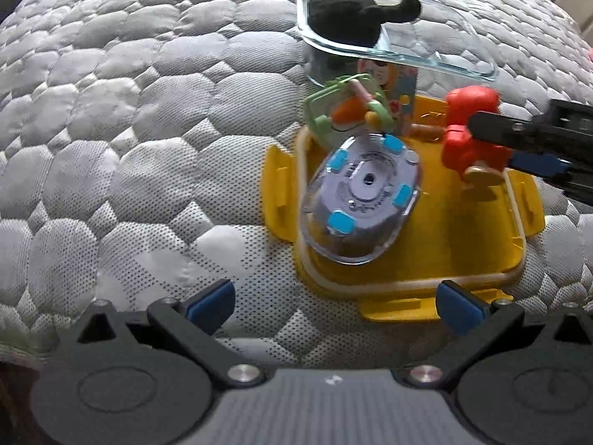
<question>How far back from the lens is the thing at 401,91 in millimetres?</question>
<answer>226 mm</answer>
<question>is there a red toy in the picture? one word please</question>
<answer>yes</answer>
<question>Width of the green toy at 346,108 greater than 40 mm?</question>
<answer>Yes</answer>
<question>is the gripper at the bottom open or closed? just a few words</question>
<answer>it's open</answer>
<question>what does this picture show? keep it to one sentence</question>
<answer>a gripper reaches over a grey quilted mattress where a yellow lid, a clear container and some small colourful toys are sitting, with another black gripper coming in from the right.</answer>
